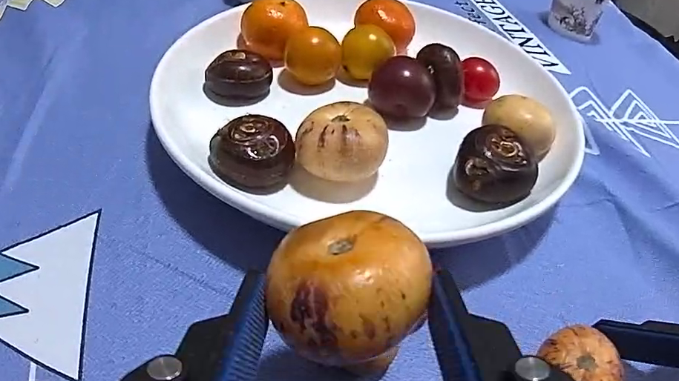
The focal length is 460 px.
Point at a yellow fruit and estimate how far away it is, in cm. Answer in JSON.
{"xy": [348, 287], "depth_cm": 10.2}
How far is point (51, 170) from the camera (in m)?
0.227
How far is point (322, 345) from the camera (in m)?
0.102
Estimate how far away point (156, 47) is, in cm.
33.7
